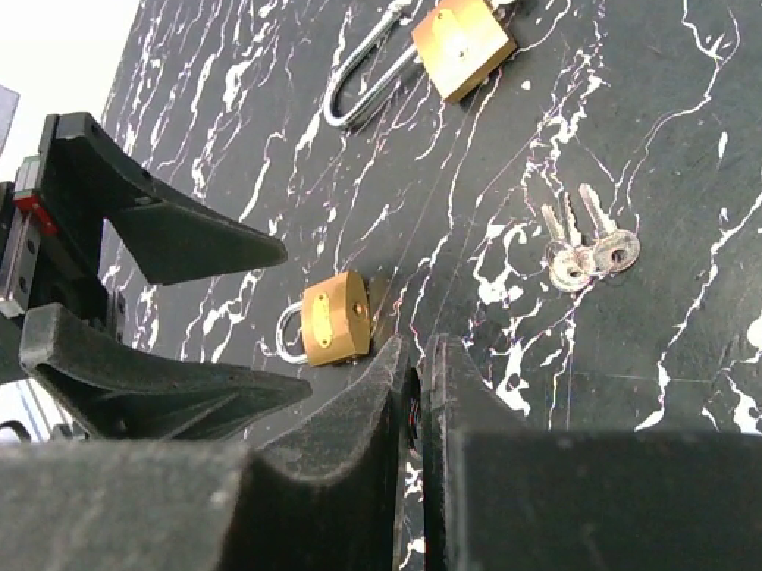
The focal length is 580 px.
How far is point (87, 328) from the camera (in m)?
0.197
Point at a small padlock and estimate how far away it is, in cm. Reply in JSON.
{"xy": [460, 40], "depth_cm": 29.5}
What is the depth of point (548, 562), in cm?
3.0
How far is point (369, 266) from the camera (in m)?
0.335
